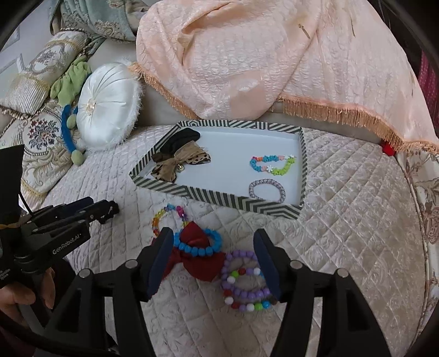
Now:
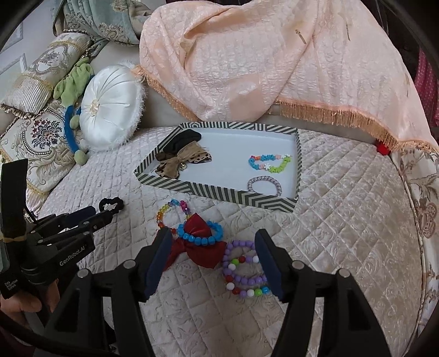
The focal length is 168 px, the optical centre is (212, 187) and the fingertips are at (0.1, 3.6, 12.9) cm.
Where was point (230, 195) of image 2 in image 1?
[229, 201]
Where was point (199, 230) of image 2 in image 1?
[196, 239]
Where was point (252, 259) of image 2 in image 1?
[253, 270]
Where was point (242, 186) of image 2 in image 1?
[243, 190]
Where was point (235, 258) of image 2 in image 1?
[235, 270]
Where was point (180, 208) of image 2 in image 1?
[176, 213]
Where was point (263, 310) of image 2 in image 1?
[263, 325]
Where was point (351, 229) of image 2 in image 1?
[357, 237]
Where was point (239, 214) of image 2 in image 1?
[239, 220]
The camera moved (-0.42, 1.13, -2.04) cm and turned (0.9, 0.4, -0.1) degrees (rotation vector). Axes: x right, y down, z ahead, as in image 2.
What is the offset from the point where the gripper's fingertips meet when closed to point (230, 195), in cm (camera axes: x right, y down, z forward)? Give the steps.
Match in image 1: (229, 201)
Lens distortion: small
Without the rotation = (229, 201) rotated by (-0.9, -0.4, 0.1) degrees = (228, 204)
Disparity in y = 204 − 195 = 9 px, too small to triangulate
Depth by eye ≈ 27.1 cm
Right of the camera = (x − centre x) × depth ÷ focal length = (230 − 212) × 27.1 ÷ 168 = 2.9 cm
Down from the camera = (y − centre y) × depth ÷ focal length = (195 − 187) × 27.1 ÷ 168 = 1.3 cm
From the fingertips = (right, down, depth) − fingertips = (2.9, 1.3, 27.1) − (0.1, 3.6, 12.9) = (2.8, -2.3, 14.2) cm
Between the fingers? no
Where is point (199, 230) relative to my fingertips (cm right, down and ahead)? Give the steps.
Match in image 1: (196, 239)
Lens distortion: too large to triangulate
Depth by eye ≈ 23.3 cm
Right of the camera = (x − centre x) × depth ÷ focal length = (199 − 212) × 23.3 ÷ 168 = -1.8 cm
Down from the camera = (y − centre y) × depth ÷ focal length = (230 − 187) × 23.3 ÷ 168 = 6.0 cm
From the fingertips = (right, down, depth) − fingertips = (-1.8, 6.0, 23.3) − (0.1, 3.6, 12.9) = (-1.9, 2.4, 10.4) cm
Between the fingers? no
